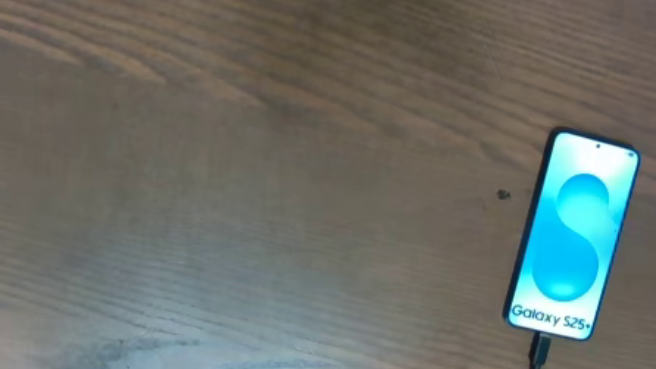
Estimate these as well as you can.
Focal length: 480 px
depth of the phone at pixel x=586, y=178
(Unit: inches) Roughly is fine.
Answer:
15
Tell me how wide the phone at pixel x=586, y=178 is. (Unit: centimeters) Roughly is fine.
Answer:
8
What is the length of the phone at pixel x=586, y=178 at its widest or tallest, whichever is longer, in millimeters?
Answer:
160
